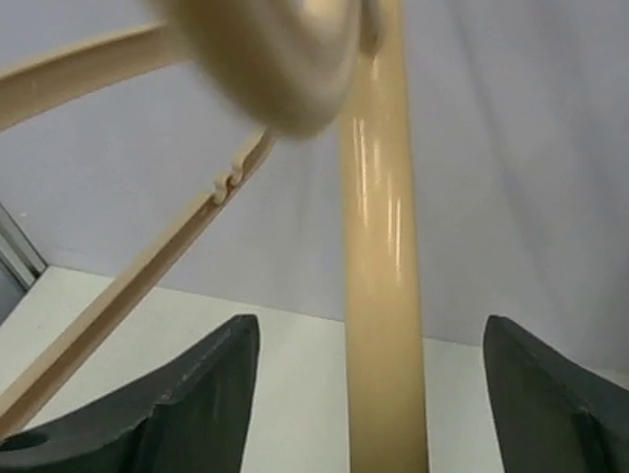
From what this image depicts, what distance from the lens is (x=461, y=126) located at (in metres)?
0.384

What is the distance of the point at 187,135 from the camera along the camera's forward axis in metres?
0.481

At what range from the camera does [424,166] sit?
1.372 ft

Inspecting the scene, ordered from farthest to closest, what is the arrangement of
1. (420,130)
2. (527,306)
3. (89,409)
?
(527,306) → (420,130) → (89,409)

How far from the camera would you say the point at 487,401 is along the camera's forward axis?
51.5cm

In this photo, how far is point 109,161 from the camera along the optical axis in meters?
0.537

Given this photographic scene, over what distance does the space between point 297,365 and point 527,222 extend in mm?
262

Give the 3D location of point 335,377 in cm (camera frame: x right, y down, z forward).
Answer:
(2.1, 13.1, 55.7)

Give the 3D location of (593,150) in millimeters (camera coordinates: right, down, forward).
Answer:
(175, -54, 362)

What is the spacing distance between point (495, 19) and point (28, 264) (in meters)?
0.581

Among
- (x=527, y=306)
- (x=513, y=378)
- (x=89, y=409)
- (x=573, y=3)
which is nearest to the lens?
(x=89, y=409)

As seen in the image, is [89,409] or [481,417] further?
[481,417]

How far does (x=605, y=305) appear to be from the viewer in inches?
18.04

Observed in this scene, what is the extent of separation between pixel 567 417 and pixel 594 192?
1.115 ft

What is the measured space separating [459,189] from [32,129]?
368mm

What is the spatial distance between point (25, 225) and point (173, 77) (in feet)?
1.057

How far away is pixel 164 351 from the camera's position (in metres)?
0.607

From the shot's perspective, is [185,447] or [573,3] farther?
[573,3]

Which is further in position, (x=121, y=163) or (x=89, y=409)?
(x=121, y=163)

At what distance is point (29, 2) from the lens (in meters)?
0.434

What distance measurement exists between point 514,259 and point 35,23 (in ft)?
1.279

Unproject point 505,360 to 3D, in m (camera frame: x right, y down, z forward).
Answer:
(0.041, 0.026, 0.124)

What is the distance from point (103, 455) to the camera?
0.072 metres
